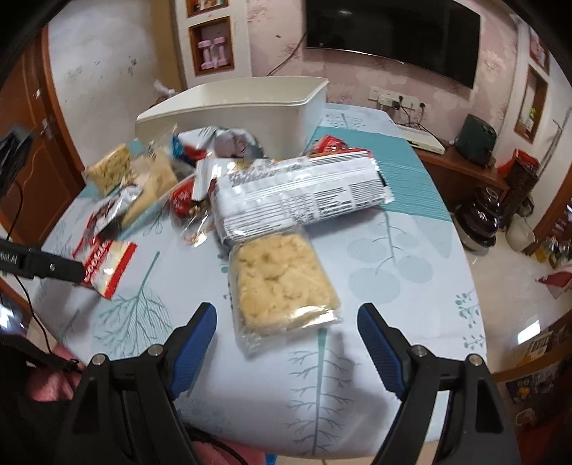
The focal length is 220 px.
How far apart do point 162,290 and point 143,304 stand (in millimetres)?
22

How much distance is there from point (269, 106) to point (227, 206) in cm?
13.7

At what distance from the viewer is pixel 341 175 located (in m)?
0.178

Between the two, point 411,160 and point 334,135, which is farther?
point 334,135

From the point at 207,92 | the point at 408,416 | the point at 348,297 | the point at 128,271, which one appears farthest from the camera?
the point at 207,92

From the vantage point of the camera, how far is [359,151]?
18.7cm

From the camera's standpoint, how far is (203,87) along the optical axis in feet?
1.306

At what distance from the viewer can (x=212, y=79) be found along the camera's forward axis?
102.7 centimetres

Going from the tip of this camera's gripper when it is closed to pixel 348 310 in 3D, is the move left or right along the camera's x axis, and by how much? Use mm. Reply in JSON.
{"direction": "right", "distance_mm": 44}

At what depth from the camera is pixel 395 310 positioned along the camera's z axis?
14.8 centimetres

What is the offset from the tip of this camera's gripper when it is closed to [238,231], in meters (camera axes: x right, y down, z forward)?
(-0.037, -0.048, 0.032)

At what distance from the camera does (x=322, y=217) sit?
17.4cm

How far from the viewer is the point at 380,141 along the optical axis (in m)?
0.325

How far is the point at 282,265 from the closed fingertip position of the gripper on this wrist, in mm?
28

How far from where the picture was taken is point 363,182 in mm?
181

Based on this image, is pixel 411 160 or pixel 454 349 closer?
pixel 454 349

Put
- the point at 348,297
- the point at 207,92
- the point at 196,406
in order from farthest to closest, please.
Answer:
the point at 207,92, the point at 348,297, the point at 196,406

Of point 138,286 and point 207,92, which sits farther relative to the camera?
point 207,92

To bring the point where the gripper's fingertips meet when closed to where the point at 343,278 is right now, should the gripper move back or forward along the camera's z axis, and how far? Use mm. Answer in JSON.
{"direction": "forward", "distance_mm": 40}

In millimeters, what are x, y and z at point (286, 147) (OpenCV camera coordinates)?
(-1, -123, 254)

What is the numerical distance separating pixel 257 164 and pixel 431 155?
1157 millimetres

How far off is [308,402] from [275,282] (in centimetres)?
8.2

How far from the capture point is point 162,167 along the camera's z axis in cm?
21.9

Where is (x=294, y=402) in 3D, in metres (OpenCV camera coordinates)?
(0.005, 0.098, 0.112)

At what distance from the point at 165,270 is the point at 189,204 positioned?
69mm

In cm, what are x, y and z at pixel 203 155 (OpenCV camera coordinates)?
(-9.1, -10.0, 21.3)

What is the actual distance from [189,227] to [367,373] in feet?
0.679
